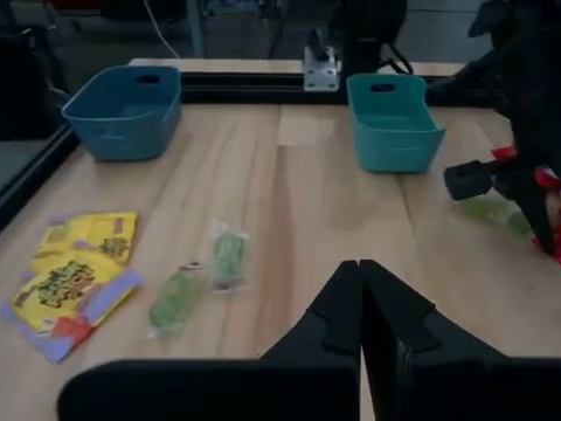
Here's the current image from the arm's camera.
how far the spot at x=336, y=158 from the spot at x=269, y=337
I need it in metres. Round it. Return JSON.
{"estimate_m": 0.24}

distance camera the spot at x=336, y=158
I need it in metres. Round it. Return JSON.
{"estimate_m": 0.45}

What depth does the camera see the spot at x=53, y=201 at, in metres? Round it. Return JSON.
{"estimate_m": 0.41}

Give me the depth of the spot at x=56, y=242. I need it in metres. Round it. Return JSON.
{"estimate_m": 0.35}

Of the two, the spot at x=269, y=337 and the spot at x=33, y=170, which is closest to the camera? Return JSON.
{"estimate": "spot at x=269, y=337"}

